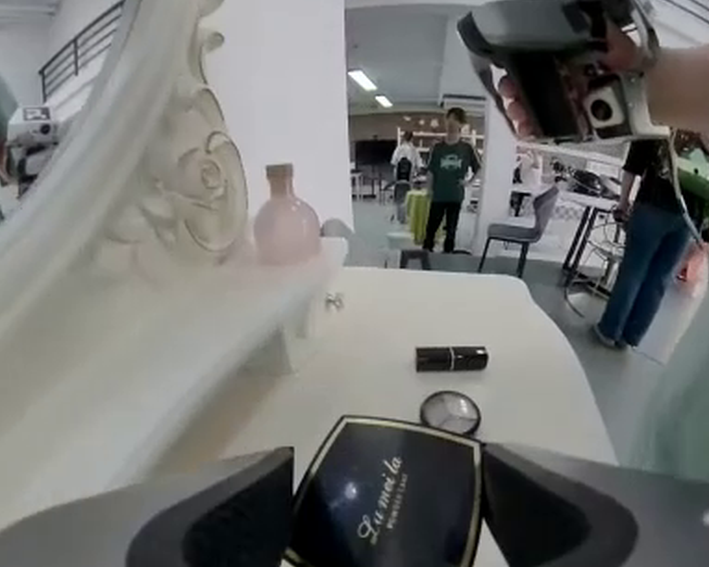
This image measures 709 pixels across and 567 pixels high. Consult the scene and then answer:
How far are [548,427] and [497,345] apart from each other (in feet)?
0.39

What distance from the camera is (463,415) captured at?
194 mm

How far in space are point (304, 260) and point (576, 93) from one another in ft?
1.00

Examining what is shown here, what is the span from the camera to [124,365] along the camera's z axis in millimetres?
164

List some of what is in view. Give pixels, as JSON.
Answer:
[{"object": "flat black makeup box", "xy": [389, 514]}]

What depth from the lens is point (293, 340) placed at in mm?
269

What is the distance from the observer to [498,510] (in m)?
0.07

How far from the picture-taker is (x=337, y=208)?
2.872ft

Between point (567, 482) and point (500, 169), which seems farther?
point (500, 169)

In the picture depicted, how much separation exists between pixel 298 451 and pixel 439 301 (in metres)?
0.29

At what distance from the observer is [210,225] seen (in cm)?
29.0

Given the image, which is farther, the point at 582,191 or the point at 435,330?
the point at 582,191

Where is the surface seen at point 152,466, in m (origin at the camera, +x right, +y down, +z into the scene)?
(-0.101, 0.086, 0.105)

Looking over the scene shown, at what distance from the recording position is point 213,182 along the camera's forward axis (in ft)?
0.91

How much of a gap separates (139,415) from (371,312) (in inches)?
11.69

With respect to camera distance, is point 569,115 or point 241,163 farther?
point 241,163

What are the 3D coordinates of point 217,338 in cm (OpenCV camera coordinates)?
(-9.8, 3.7, 18.8)

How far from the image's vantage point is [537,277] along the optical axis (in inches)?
89.14
